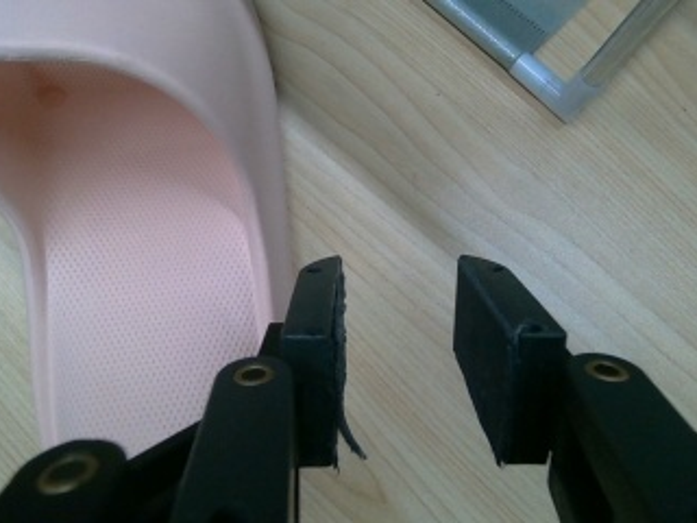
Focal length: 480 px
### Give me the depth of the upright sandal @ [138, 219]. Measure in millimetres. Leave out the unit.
173

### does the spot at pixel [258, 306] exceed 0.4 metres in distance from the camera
no

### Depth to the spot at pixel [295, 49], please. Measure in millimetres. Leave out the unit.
215

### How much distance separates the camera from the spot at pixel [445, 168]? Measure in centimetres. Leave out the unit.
20

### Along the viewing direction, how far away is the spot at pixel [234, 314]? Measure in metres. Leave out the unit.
0.16

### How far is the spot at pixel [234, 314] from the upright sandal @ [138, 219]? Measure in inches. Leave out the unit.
2

